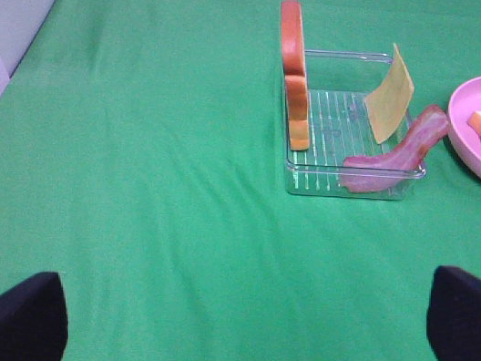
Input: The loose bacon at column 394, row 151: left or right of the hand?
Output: Right
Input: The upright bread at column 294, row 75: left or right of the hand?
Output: Right
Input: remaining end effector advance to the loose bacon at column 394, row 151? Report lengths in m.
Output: ~0.352m
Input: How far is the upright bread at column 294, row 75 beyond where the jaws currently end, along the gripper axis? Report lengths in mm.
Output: ~335mm
